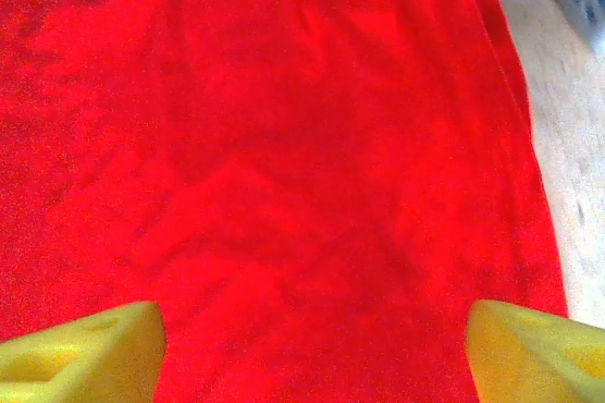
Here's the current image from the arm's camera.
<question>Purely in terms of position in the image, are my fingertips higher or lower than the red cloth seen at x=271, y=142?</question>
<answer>Lower.</answer>
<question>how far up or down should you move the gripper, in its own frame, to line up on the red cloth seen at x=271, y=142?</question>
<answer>1.1in down.</answer>
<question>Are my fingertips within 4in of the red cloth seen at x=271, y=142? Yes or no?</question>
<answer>No.</answer>
